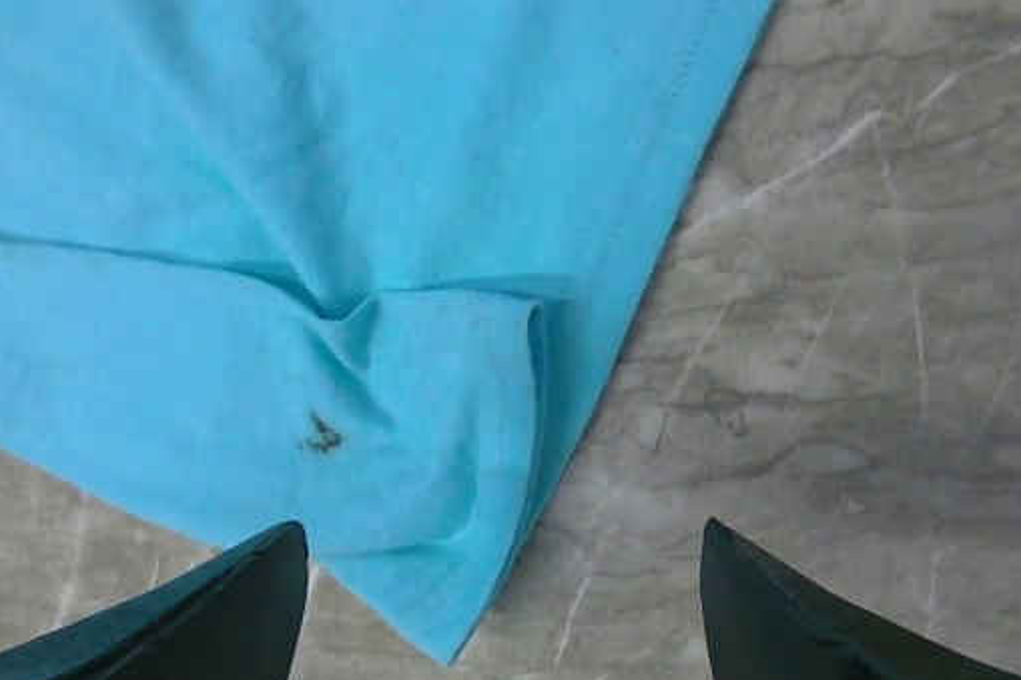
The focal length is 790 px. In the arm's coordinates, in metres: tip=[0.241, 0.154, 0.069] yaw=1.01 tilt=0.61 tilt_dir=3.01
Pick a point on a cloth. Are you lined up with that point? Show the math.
Cloth: pixel (251, 247)
Going straight down, the gripper lands at: (572, 448)
Error right in the image: about -0.088 m
Error up in the image: about 0.048 m
Image right, in the arm's axes = (cos(yaw), sin(yaw)) = (cos(1.01), sin(1.01)) = (0.532, 0.847)
Image up, in the arm's axes = (-sin(yaw), cos(yaw)) = (-0.847, 0.532)
Move = error right * image right + error up * image up = -0.088 * (0.532, 0.847) + 0.048 * (-0.847, 0.532) = (-0.087, -0.049) m
New position = tip + move = (0.241, 0.154) + (-0.087, -0.049) = (0.154, 0.105) m
Length of the move = sqrt((-0.087)^2 + (-0.049)^2) = 0.100 m
Lined up (within 0.02 m)? 0.100 >= 0.02, so no
